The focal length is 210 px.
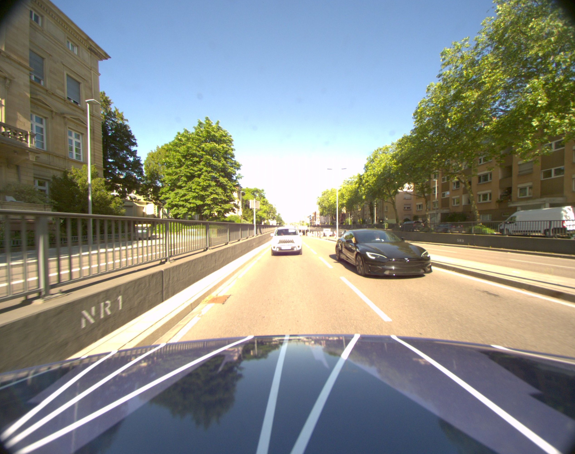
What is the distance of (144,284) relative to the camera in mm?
3568

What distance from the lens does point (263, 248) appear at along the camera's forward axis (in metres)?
16.0

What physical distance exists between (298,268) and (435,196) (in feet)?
137

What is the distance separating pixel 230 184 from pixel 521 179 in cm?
3542

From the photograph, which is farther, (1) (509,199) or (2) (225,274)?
(1) (509,199)

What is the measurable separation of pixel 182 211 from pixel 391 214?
52.3m

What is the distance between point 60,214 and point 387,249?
18988 mm

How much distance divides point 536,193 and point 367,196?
2252 centimetres

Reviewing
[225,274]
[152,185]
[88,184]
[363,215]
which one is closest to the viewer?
[225,274]

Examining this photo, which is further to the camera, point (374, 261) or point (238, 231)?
point (238, 231)

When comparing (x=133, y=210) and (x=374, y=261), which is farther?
(x=133, y=210)

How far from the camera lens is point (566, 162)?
67.3 ft

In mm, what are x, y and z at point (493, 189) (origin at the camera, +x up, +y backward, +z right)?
(4990, -27926, 27804)

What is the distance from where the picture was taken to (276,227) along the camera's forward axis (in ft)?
146

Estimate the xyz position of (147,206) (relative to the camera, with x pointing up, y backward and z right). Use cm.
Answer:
(388, -3961, -2685)

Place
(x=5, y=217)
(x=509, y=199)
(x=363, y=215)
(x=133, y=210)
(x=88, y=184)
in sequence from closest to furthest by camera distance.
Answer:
(x=5, y=217) < (x=88, y=184) < (x=509, y=199) < (x=133, y=210) < (x=363, y=215)

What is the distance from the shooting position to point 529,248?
39.6 feet

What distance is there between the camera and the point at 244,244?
11441 mm

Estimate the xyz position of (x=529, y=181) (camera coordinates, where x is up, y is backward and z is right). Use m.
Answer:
(5.22, -23.73, 27.75)

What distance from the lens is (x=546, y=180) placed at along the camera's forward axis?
22.3 meters

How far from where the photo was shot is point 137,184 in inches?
971

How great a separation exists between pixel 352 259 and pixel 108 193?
17419mm

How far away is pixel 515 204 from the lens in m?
23.3
